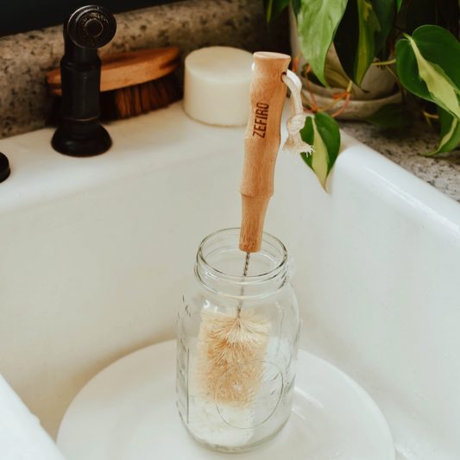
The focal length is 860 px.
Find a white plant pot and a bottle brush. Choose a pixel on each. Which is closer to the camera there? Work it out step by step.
White plant pot: pixel (358, 97), depth ≈ 85.6 cm
Bottle brush: pixel (241, 324), depth ≈ 66.2 cm
Compare the depths: 66.2 < 85.6
Closer: bottle brush
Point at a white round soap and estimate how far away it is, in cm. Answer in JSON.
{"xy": [218, 85], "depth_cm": 81.4}
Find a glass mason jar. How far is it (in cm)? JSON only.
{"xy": [236, 344], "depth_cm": 65.8}
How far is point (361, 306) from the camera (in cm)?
79.5
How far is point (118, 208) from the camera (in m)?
0.771
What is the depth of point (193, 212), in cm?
82.9
